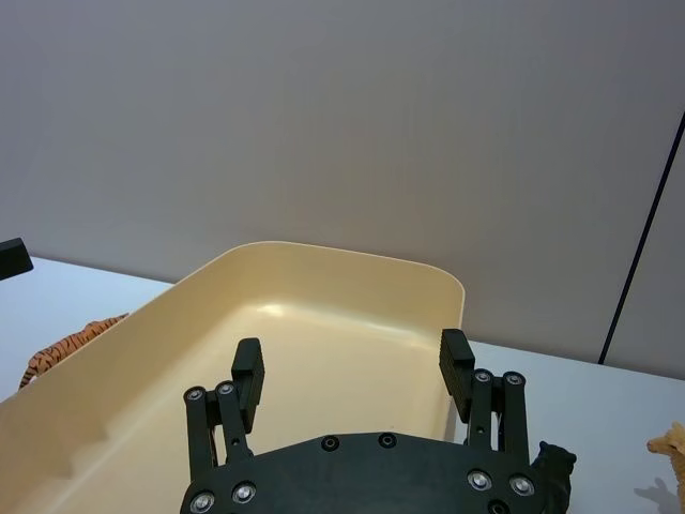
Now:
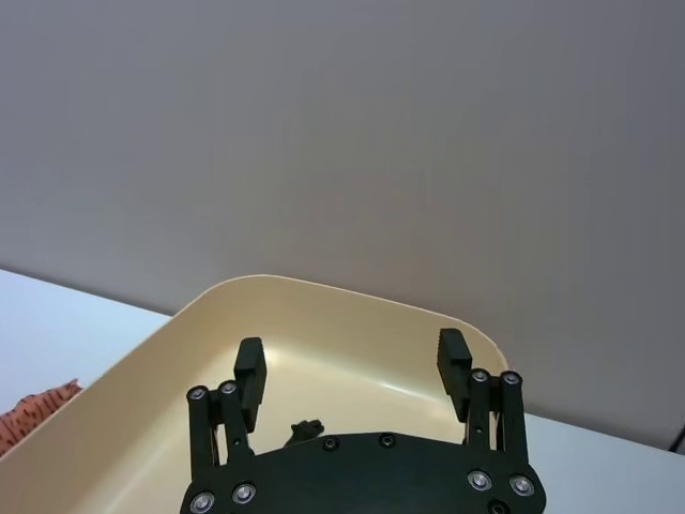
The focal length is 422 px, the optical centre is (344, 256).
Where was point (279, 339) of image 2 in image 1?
[279, 296]
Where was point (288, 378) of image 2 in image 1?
[292, 324]
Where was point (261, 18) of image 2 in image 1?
[273, 38]
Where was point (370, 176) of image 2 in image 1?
[355, 152]
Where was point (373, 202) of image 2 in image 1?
[357, 173]
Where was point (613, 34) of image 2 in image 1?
[514, 42]
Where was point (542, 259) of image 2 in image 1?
[485, 209]
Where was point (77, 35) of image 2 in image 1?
[127, 54]
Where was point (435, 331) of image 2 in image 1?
[409, 274]
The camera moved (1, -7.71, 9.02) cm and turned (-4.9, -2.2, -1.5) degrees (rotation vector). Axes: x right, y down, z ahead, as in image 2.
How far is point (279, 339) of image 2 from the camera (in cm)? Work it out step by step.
Same point in image 1: (279, 296)
Lens distortion: small
Corrected for the turn = (279, 296) rotated by (4.9, 2.2, 1.5) degrees = (295, 258)
Disparity in y = 258 - 339 = -81 px
Pixels from centre = 258 - 256 = 2 px
Depth = (focal length * move down - pixels from centre * move ahead) / disparity = (422 * (-7.71) - 2 * 9.02) / (-81) = (-3253.62 - 18.04) / (-81) = -3271.66 / (-81) = 40.4 cm
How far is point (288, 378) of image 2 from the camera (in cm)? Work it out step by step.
Same point in image 1: (292, 324)
Lens distortion: small
Corrected for the turn = (292, 324) rotated by (4.9, 2.2, 1.5) degrees = (308, 286)
Disparity in y = 286 - 378 = -92 px
Pixels from centre = 286 - 256 = 30 px
Depth = (focal length * move down - pixels from centre * move ahead) / disparity = (422 * (-7.71) - 30 * 9.02) / (-92) = (-3253.62 - 270.6) / (-92) = -3524.22 / (-92) = 38.3 cm
